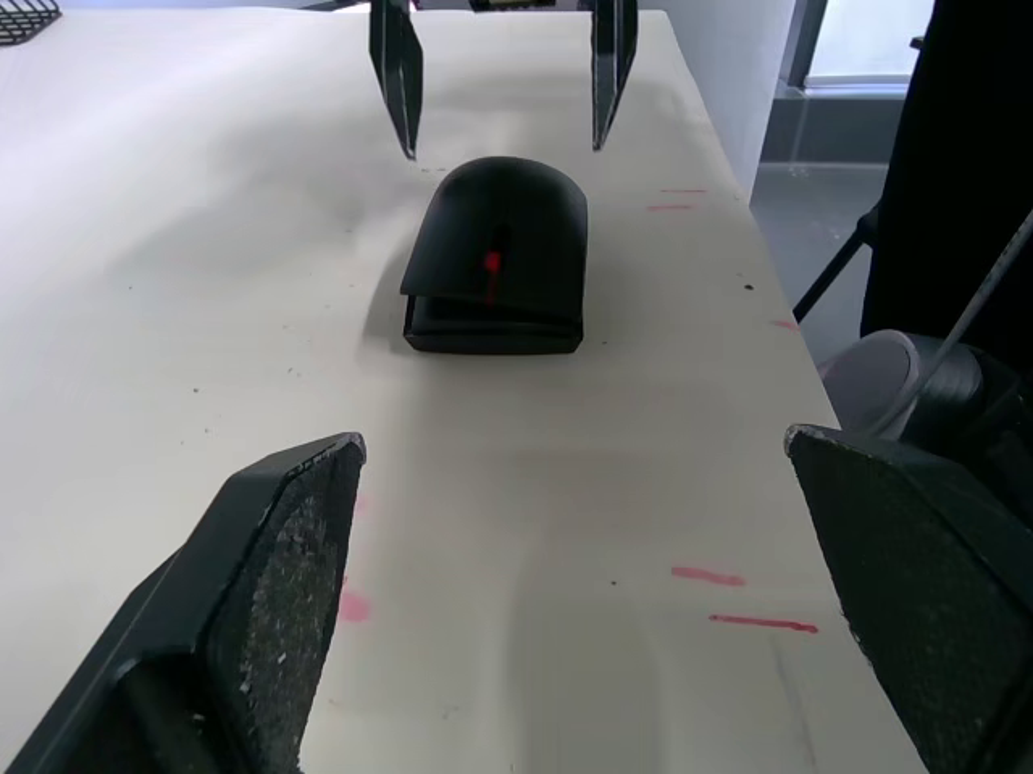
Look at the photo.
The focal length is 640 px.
Q: Estimate the distance from the camera to the mouse seen at (493, 282).
(a) 17in
(b) 4in
(c) 8in
(d) 37in
A: c
Q: 2in: is the mouse seen at (493, 282) wider than that?
(a) No
(b) Yes
A: b
